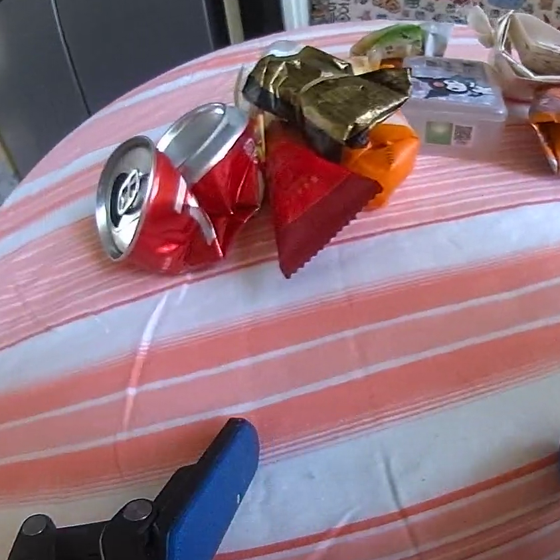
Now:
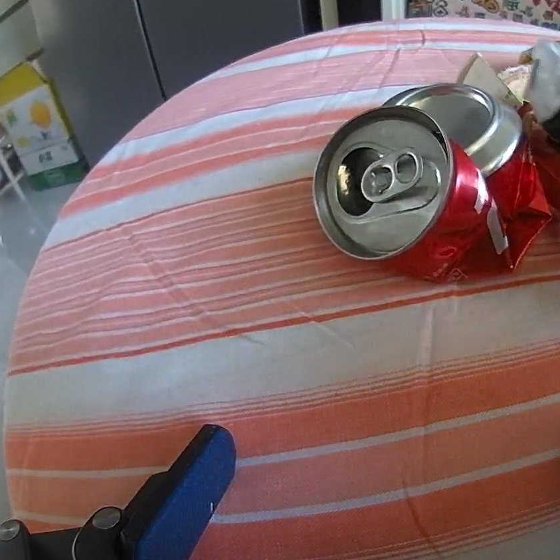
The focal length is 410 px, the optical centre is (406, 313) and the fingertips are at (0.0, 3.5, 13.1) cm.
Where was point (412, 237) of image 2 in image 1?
[132, 242]
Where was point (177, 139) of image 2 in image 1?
[54, 180]
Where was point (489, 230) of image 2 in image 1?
[200, 225]
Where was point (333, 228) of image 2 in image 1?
[108, 238]
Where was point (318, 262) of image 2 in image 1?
[109, 267]
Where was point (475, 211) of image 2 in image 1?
[177, 213]
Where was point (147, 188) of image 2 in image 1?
[29, 223]
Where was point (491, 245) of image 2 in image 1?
[203, 238]
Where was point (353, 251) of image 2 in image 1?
[114, 255]
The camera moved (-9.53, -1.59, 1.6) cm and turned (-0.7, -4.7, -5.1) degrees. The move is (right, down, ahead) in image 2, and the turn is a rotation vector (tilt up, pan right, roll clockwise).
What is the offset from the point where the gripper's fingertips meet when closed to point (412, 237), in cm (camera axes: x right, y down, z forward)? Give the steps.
In image 1: (132, 242)
Lens distortion: too large to triangulate
Depth ≈ 12.7 cm
Right of the camera = (x − centre x) × depth / focal length = (412 − 406) × 12.7 / 410 = 0.2 cm
Down from the camera = (y − centre y) × depth / focal length = (237 − 313) × 12.7 / 410 = -2.4 cm
Offset = (right, down, depth) − fingertips = (0.2, -2.4, 12.7) − (0.0, 3.5, 13.1) = (0.2, -5.9, -0.4) cm
Between the fingers? no
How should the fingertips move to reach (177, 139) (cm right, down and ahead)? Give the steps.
In image 1: (54, 180)
Lens distortion: too large to triangulate
Depth ≈ 22.5 cm
Right of the camera ≈ -15.3 cm
Down from the camera ≈ -11.6 cm
Offset = (right, down, depth) − fingertips = (-15.3, -11.6, 22.5) − (0.0, 3.5, 13.1) = (-15.3, -15.1, 9.4) cm
Between the fingers? no
